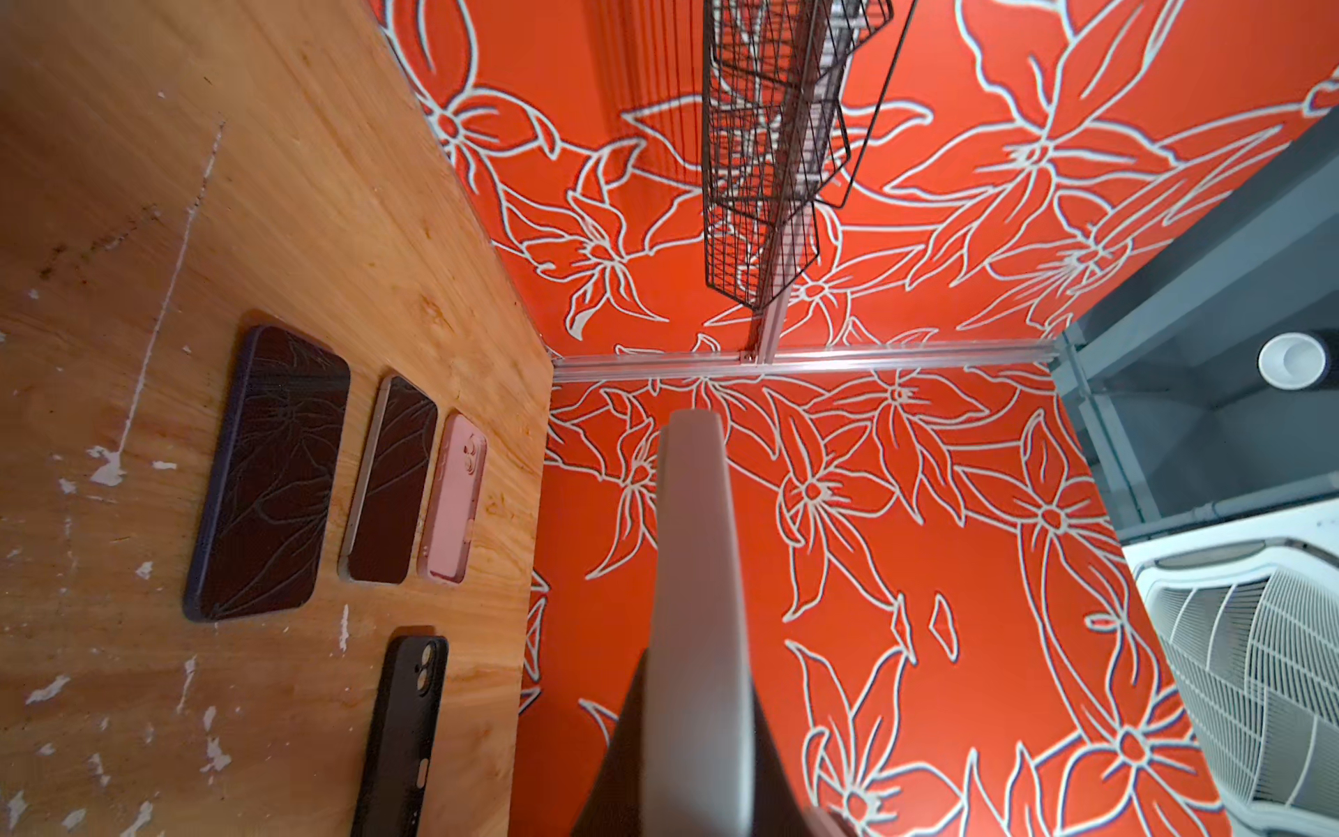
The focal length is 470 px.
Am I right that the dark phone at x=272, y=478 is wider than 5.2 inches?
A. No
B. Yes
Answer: A. No
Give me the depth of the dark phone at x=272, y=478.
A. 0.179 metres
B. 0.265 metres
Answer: B. 0.265 metres
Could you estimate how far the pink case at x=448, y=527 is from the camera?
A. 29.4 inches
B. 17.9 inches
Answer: B. 17.9 inches
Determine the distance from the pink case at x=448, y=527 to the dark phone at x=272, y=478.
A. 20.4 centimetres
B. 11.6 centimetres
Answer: A. 20.4 centimetres
